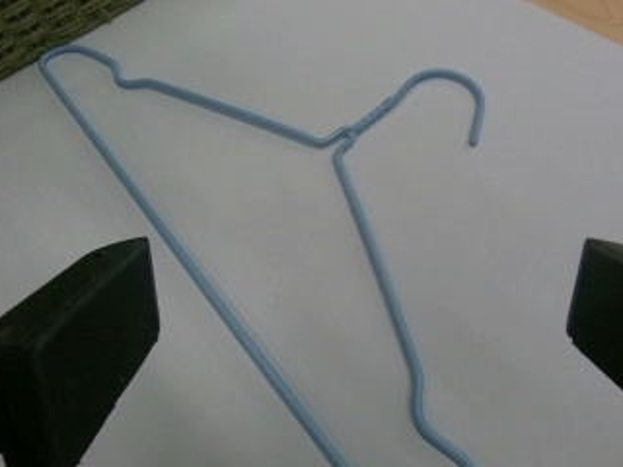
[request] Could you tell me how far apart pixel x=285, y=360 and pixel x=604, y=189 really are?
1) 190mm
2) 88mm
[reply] 1)
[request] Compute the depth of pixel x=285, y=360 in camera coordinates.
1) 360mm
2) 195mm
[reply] 2)
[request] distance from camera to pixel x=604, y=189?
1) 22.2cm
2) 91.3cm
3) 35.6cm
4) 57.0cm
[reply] 1)
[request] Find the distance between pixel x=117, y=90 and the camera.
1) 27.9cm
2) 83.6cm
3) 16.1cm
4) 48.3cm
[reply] 1)
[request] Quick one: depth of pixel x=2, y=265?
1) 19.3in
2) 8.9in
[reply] 2)
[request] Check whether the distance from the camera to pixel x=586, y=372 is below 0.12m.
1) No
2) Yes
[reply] 1)
